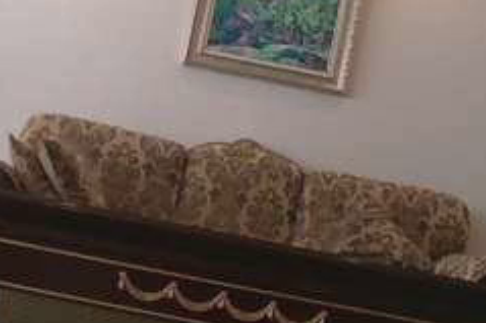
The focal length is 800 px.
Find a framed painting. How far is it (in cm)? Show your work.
Pixel: (277, 11)
Edge pixels: (199, 0), (354, 31)
Size in pixels = sqrt((354 - 199)**2 + (31 - 0)**2) = 158 px
True size ~ 77.9 cm
Distance = focal length * true size / size in pixels = 800 * 77.9 / 158 = 394.4 cm
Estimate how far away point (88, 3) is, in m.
3.93
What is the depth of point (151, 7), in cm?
393.4
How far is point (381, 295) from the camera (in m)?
1.72
